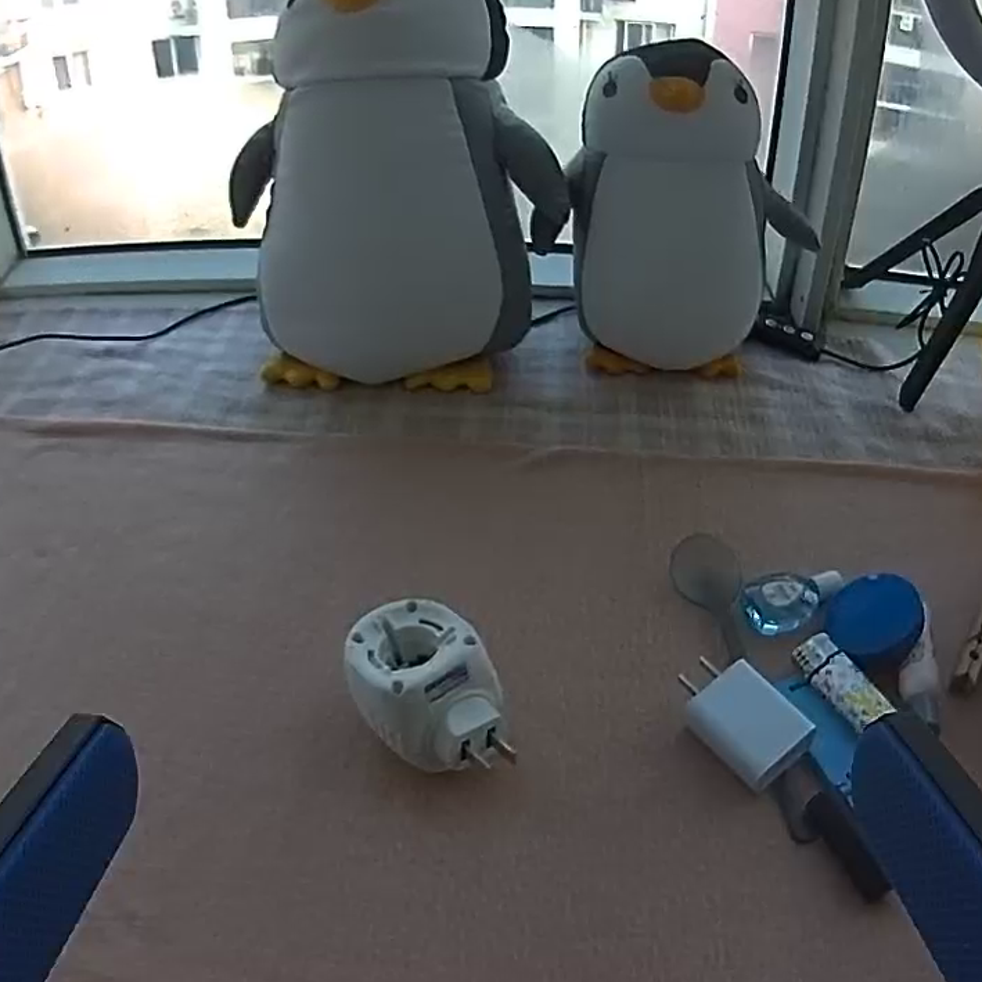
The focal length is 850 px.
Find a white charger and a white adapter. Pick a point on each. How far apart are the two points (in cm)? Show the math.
White charger: at (745, 729), depth ~ 32.2 cm
White adapter: at (427, 683), depth ~ 31.2 cm
Gap across the image ~ 12.9 cm
Depth gap = 32.2 - 31.2 = 1.0 cm
Distance = sqrt(gap across the image**2 + depth gap**2) = sqrt(12.9**2 + 1.0**2) = 12.9 cm
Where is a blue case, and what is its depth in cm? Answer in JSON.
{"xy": [877, 614], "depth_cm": 36.7}
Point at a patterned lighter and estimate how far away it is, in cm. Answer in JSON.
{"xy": [846, 683], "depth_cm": 34.8}
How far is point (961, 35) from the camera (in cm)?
36.9
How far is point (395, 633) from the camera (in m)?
0.345
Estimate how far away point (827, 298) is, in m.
0.595
